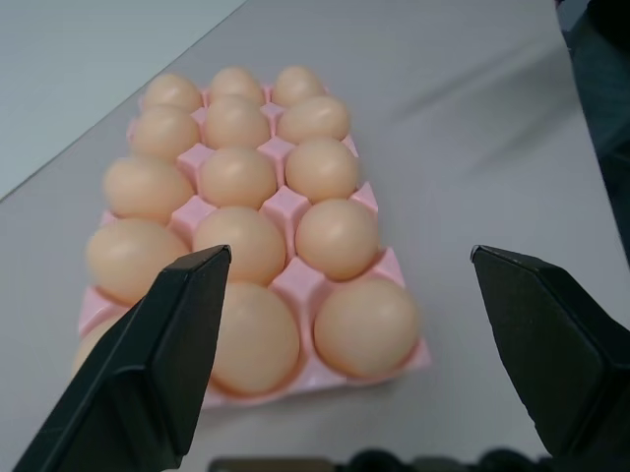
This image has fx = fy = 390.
Please tell me the depth of the eggs located at (338, 236) as seen from the camera. (Unit: mm) Just the number.
173

The matt pink moulded egg carton located at (286, 208) — depth in mm? Just the number.
199

How far does the spot at pixel (497, 73) lie from the point of view of this shot in mm? Just the number.
374

distance from camera to the spot at pixel (37, 207) in mm? Just the number.
249

How far away does the spot at pixel (169, 271) sit from the point where this was shot in mm? Just the number.
78

Of the spot at pixel (361, 211) and the spot at pixel (168, 109), is the latter farther from the camera? Return a boolean.
True

How far is it from the eggs located at (338, 236) over to the spot at pixel (361, 211) in mm? Just the number.
24

